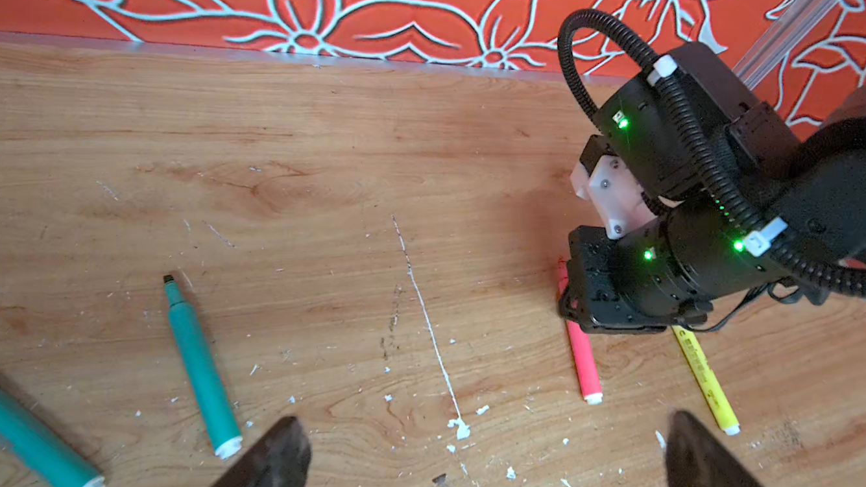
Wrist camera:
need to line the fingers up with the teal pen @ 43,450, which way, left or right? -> I'd say left.
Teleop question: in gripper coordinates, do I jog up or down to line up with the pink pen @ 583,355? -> For pointing at the pink pen @ 583,355, the required vertical shift in the gripper's frame is down.
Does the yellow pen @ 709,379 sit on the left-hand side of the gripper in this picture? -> No.
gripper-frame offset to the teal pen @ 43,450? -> The TCP reaches the teal pen @ 43,450 after a tool-frame translation of 235 mm to the left, 137 mm down and 94 mm forward.
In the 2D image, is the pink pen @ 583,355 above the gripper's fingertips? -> Yes.
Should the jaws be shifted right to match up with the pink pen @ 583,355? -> Yes.
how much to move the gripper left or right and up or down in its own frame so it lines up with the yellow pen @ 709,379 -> Move 209 mm to the right and 231 mm down.
